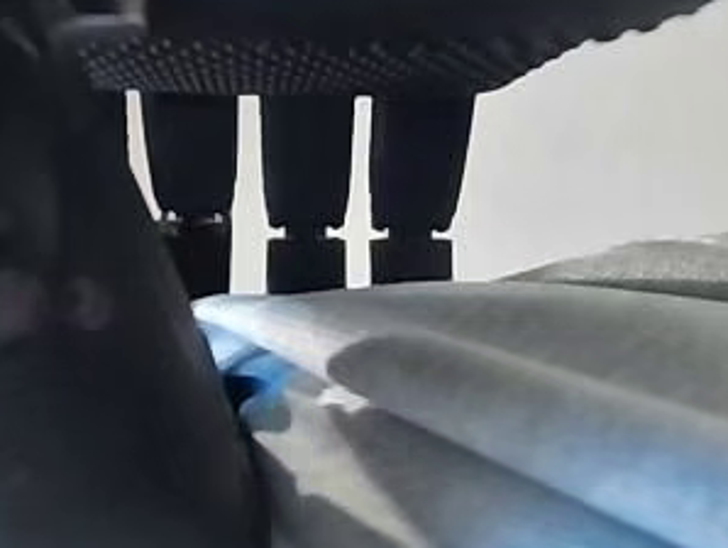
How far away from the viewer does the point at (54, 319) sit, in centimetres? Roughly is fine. 6cm
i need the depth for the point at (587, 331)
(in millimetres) 100mm
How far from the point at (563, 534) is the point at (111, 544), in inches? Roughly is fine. 2in
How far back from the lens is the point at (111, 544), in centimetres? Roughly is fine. 7cm
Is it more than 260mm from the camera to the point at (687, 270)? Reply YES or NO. NO
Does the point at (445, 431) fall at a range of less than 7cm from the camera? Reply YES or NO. NO
